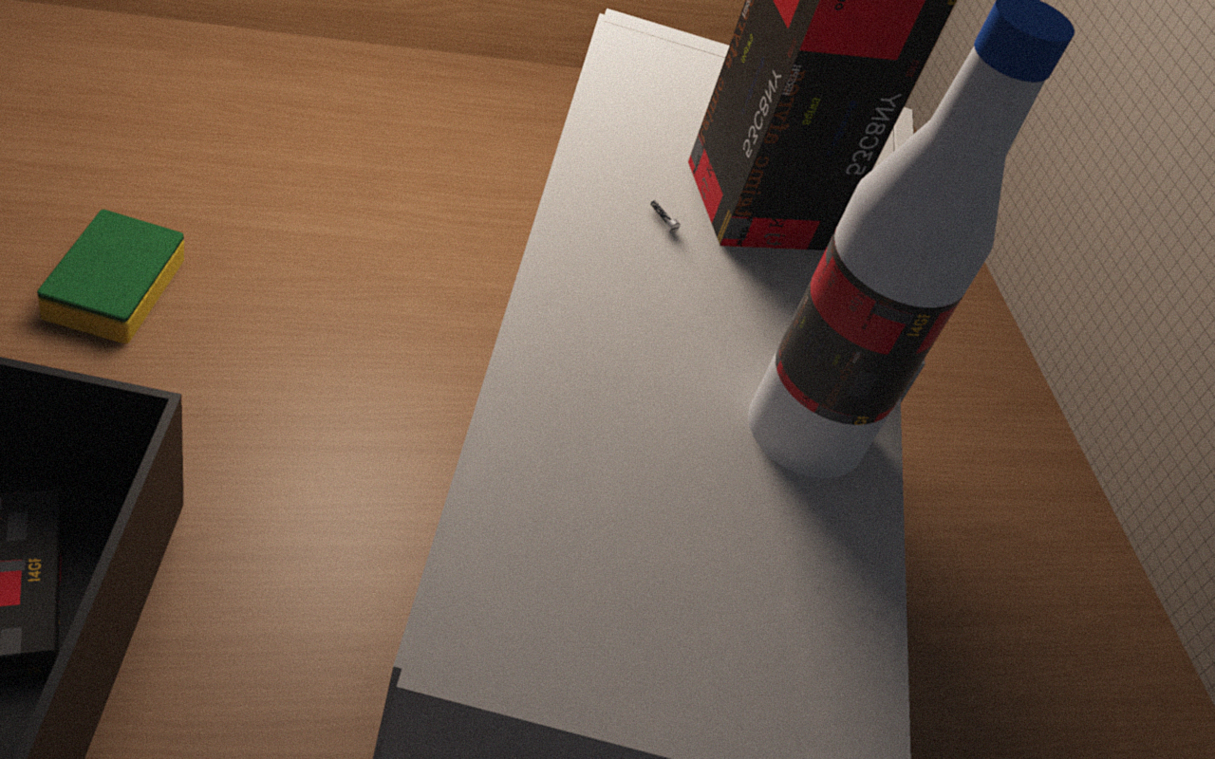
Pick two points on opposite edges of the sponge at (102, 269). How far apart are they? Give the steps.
Physical span ≈ 7.8 cm
Edges: (70, 248), (154, 304)
Apparent span = √((154 − 70)² + (304 − 248)²) = 101 px
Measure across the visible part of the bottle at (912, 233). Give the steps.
Physical span ≈ 5.8 cm
Edges: (853, 196), (976, 273)
Apparent span = √((976 − 853)² + (273 − 196)²) = 145 px
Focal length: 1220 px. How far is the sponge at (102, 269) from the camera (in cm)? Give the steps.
Depth = focal length × physical span ÷ apparent span = 1220 × 7.8 ÷ 101 = 94.2 cm
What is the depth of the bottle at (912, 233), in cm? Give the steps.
Depth = focal length × physical span ÷ apparent span = 1220 × 5.8 ÷ 145 = 48.8 cm
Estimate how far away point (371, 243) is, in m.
1.094
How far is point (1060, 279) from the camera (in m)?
1.177
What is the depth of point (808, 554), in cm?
54.3
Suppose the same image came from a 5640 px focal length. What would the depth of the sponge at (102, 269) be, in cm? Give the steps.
Depth = focal length × physical span ÷ apparent span = 5640 × 7.8 ÷ 101 = 435.6 cm
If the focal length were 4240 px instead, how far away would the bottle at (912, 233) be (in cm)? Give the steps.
Depth = focal length × physical span ÷ apparent span = 4240 × 5.8 ÷ 145 = 169.6 cm
